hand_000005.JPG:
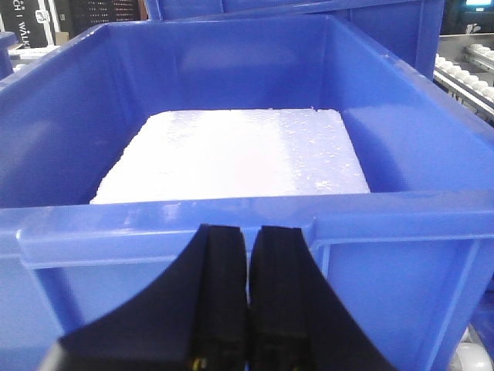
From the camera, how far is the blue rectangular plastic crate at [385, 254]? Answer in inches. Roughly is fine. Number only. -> 7
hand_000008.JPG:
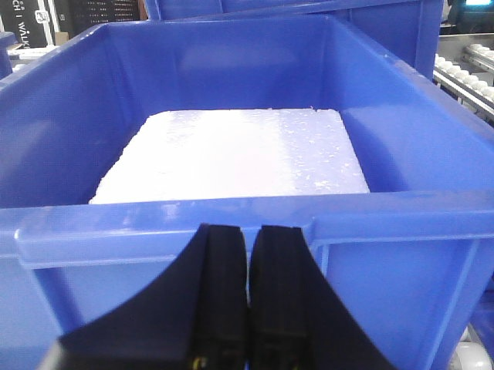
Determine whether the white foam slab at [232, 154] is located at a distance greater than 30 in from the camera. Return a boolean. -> False
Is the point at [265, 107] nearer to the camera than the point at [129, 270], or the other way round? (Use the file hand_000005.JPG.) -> point at [129, 270]
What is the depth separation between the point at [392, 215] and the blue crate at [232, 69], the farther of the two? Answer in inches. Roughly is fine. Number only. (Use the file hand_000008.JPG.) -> 17
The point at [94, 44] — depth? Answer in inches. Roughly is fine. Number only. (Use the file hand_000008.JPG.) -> 20
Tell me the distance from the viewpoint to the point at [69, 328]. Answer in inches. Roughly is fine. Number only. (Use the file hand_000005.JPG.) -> 8
